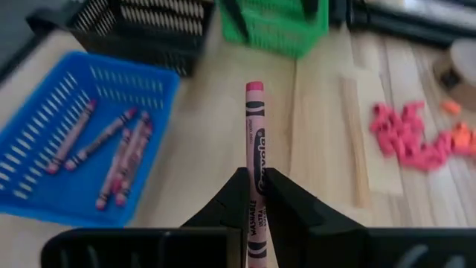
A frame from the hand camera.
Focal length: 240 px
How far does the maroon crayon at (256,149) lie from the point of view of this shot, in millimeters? 105 mm.
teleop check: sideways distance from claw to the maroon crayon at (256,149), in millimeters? 2 mm left.
